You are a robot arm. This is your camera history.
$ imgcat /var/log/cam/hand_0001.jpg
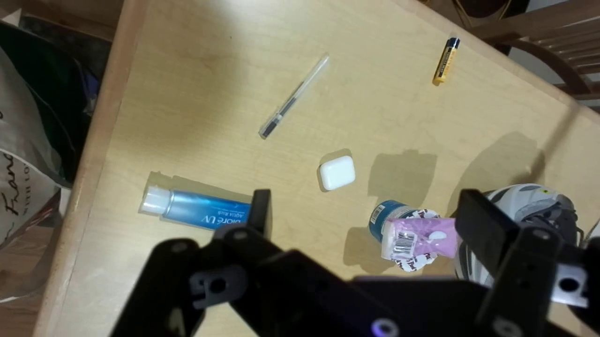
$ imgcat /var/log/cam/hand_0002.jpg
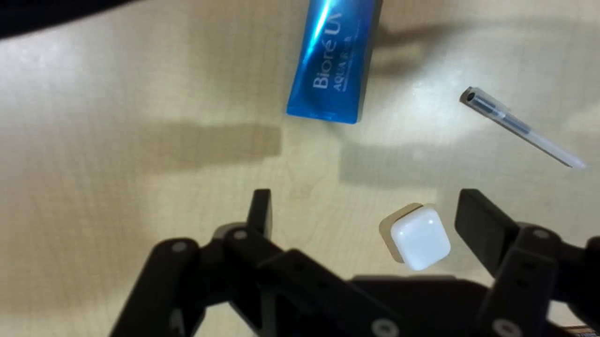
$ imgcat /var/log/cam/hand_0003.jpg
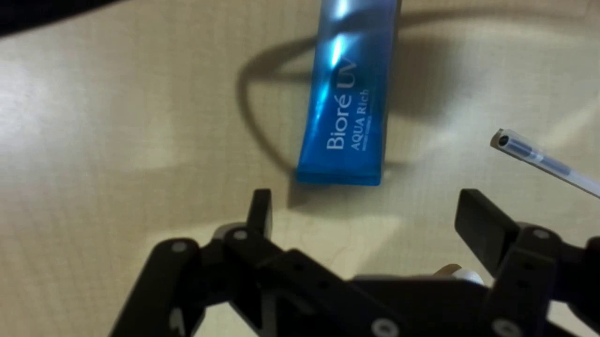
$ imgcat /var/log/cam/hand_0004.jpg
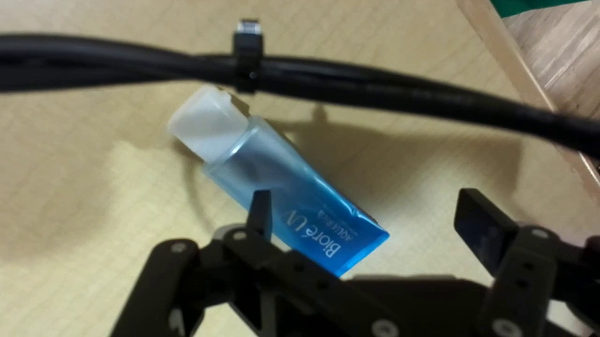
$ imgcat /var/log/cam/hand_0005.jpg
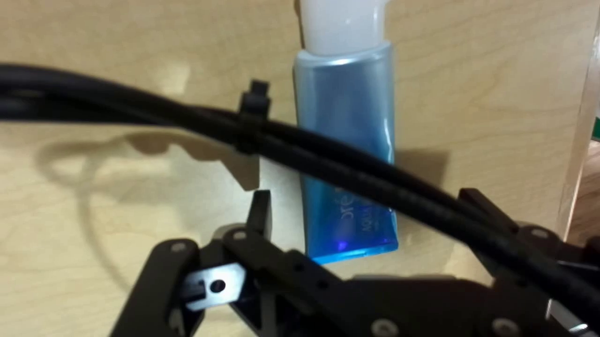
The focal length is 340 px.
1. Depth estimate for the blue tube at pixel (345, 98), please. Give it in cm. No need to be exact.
15 centimeters
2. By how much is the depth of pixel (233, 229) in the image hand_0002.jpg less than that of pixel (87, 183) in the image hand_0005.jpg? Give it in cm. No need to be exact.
4 centimeters
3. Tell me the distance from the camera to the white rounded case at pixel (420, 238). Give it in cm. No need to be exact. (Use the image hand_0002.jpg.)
30 centimeters
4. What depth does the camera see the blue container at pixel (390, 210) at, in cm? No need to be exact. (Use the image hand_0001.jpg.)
54 centimeters
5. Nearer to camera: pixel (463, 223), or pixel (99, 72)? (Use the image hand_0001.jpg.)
pixel (463, 223)
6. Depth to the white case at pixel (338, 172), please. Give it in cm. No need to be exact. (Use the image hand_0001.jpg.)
50 centimeters
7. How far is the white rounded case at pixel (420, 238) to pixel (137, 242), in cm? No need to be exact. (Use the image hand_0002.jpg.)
23 centimeters
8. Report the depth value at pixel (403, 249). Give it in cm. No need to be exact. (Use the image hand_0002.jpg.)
30 centimeters
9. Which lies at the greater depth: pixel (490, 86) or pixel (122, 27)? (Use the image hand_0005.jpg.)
pixel (490, 86)
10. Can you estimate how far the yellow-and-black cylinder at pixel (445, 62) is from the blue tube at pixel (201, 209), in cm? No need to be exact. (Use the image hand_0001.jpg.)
42 centimeters
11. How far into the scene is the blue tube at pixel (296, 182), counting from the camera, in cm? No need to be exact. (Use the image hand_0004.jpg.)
18 centimeters
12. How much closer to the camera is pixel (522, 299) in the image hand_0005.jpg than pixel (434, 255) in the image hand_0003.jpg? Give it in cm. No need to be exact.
18 centimeters
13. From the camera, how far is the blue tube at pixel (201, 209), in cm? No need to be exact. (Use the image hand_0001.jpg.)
44 centimeters
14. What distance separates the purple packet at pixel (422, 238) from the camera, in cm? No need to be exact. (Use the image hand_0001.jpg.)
46 centimeters
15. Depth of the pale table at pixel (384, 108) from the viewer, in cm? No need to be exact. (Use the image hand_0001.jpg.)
52 centimeters
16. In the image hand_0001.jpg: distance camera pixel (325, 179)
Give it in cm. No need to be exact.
50 centimeters
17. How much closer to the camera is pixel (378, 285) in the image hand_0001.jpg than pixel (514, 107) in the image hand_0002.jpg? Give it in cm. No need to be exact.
20 centimeters
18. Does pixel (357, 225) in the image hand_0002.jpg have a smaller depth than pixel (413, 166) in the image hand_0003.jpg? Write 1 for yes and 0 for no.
0
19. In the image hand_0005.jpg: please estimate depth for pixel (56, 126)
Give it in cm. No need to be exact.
14 centimeters
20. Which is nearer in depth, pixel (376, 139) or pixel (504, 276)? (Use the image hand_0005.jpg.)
pixel (504, 276)
